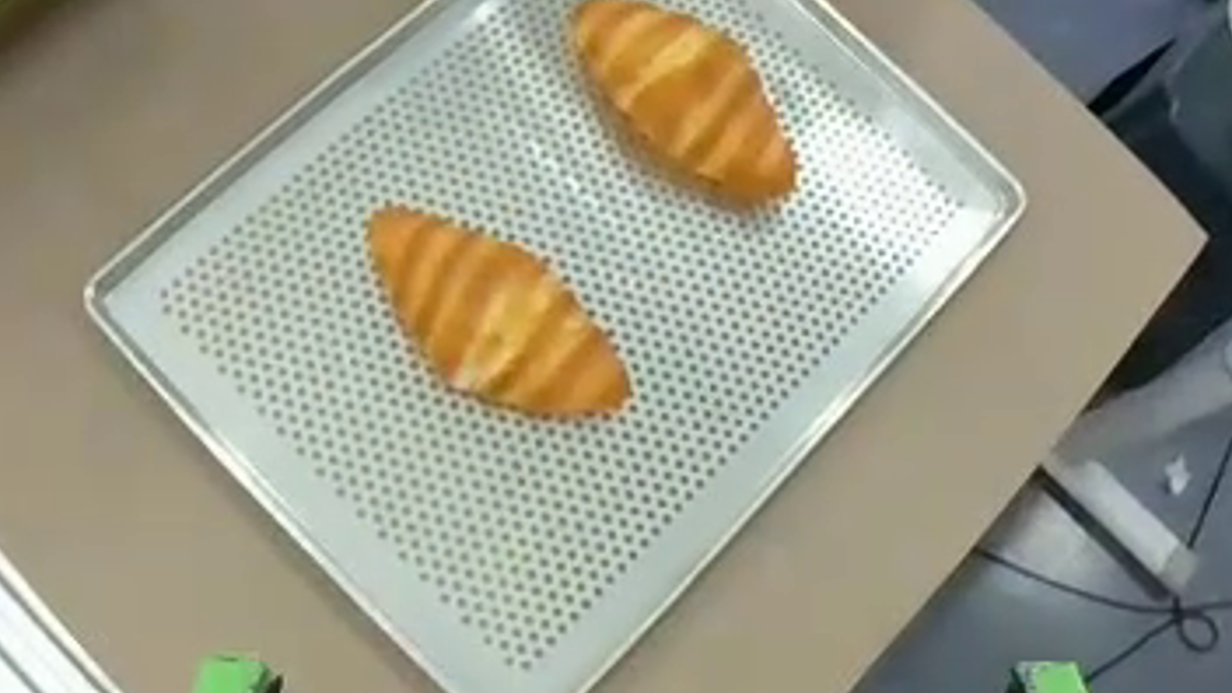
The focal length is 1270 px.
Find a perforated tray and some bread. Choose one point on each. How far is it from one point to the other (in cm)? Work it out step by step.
Perforated tray: at (516, 544), depth ≈ 59.1 cm
Bread: at (484, 313), depth ≈ 57.3 cm
Gap across the image ≈ 11.0 cm
Depth gap = 59.1 − 57.3 = 1.8 cm
Distance = √(gap across the image² + depth gap²) = √(11.0² + 1.8²) = 11.1 cm
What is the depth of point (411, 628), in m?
0.57
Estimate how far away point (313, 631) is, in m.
0.56
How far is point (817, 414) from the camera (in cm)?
63.4
